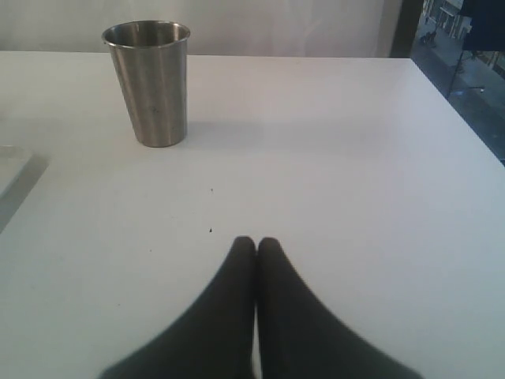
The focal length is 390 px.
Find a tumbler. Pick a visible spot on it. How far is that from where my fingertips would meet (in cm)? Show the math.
Where the fingertips would meet: at (256, 281), depth ≈ 12.0 cm
Tumbler: at (151, 82), depth ≈ 39.8 cm
Ahead = object depth - fingertip depth = 39.8 - 12.0 = 27.8 cm
Right of the fingertips ≈ -10.4 cm
Down from the fingertips ≈ -12.5 cm
Distance = sqrt(ahead^2 + right^2 + down^2) = sqrt(27.8^2 + (-10.4)^2 + (-12.5)^2) = 32.2 cm
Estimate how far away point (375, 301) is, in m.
0.287
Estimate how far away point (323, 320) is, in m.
0.075
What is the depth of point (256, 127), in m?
0.501
